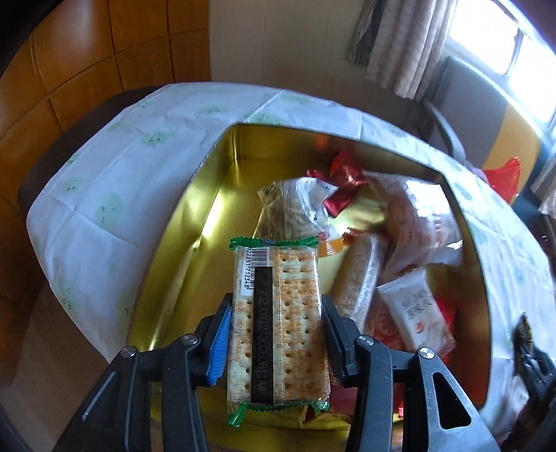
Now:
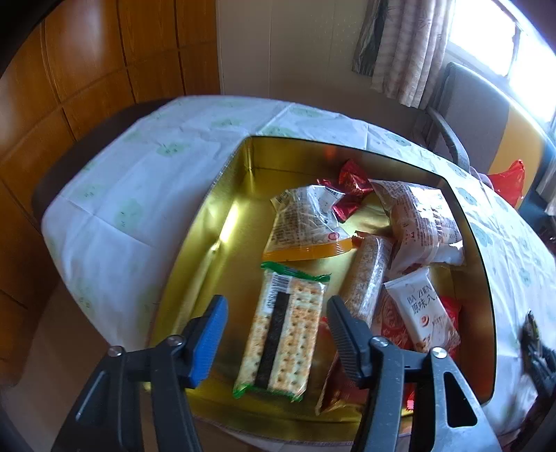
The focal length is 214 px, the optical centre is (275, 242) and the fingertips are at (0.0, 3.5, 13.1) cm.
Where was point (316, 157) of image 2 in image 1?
[307, 147]
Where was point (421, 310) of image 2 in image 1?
[416, 315]
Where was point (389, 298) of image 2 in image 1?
[382, 302]
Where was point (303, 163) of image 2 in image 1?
[293, 153]
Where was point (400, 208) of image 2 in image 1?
[396, 204]
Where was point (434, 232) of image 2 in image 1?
[433, 231]
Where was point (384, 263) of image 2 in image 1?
[378, 264]
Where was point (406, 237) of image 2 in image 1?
[402, 237]
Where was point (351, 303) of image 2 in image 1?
[342, 308]
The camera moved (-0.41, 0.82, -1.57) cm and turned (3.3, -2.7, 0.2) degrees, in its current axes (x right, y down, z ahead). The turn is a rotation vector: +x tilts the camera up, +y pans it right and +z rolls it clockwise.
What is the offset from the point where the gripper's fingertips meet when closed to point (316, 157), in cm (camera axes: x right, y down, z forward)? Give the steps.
Match in image 1: (307, 147)
Lens distortion: small
Corrected for the turn = (307, 147) rotated by (-3.3, 2.7, -0.2) degrees = (316, 161)
Disparity in y = 161 − 157 = 4 px, too small to triangulate
Depth ≈ 24.6 cm
Right of the camera ≈ 5.0 cm
Down from the camera ≈ -10.5 cm
From the fingertips = (right, down, depth) − fingertips = (5.0, -10.5, 24.6) − (0.0, 3.5, 13.1) = (5.0, -14.0, 11.5) cm
Between the fingers? no
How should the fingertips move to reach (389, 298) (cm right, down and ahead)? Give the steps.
Match in image 1: (382, 302)
Lens distortion: significant, but it mostly cancels in the depth
Corrected for the turn = (382, 302) rotated by (-3.3, 2.7, -0.2) degrees = (397, 317)
Disparity in y = 317 − 298 = 19 px
Pixels from centre = 317 − 242 = 75 px
Depth = (focal length × move down − pixels from centre × move ahead) ÷ disparity = (214 × 0.82 − 75 × (-1.57)) ÷ 19 = (175.48 − (-117.75)) ÷ 19 = 293.23 ÷ 19 = 15.4 cm
Right of the camera ≈ 9.3 cm
Down from the camera ≈ 4.6 cm
From the fingertips = (right, down, depth) − fingertips = (9.3, 4.6, 15.4) − (0.0, 3.5, 13.1) = (9.3, 1.1, 2.3) cm
Between the fingers? no
